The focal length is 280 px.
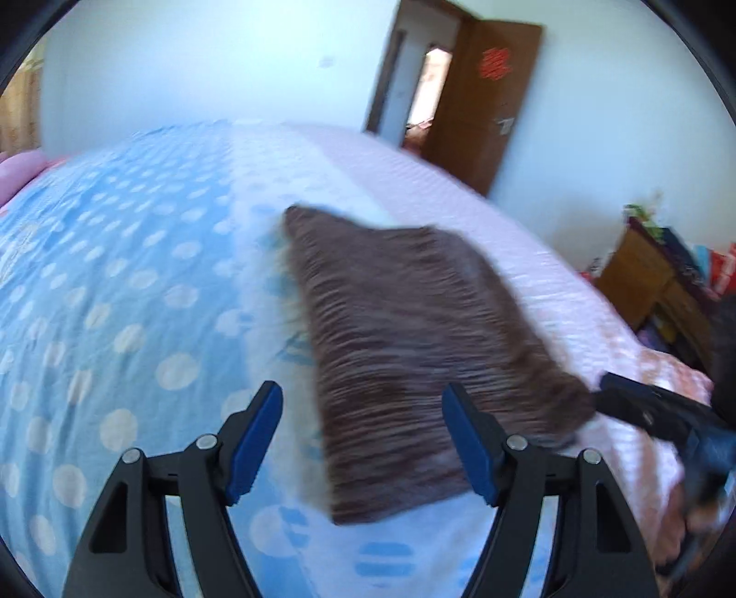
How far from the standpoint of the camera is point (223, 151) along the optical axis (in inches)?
19.88

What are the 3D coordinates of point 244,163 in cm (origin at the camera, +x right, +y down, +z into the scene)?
(-21.8, -28.5, 45.0)

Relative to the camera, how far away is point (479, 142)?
1.874 m

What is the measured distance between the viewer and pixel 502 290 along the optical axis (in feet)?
0.886

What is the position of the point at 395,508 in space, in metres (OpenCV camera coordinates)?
(0.018, 0.100, 0.119)

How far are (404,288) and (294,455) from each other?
159 millimetres

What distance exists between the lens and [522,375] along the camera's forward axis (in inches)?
7.58

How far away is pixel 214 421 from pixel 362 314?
4.69 inches

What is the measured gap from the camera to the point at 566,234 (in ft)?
4.931

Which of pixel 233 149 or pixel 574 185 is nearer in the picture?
pixel 233 149

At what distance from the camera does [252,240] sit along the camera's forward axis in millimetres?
274

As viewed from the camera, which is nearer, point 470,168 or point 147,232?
point 147,232

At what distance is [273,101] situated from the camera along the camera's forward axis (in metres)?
1.522

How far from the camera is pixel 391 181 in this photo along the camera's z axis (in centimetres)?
52.4

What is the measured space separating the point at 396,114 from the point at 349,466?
4400mm

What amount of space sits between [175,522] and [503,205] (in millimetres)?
2415

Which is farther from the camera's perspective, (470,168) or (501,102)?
(470,168)

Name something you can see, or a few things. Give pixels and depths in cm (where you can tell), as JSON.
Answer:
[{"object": "wooden door", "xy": [483, 101], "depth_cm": 167.8}, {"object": "wooden cabinet", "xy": [652, 285]}, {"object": "brown knitted garment", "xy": [414, 340], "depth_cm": 19.3}]
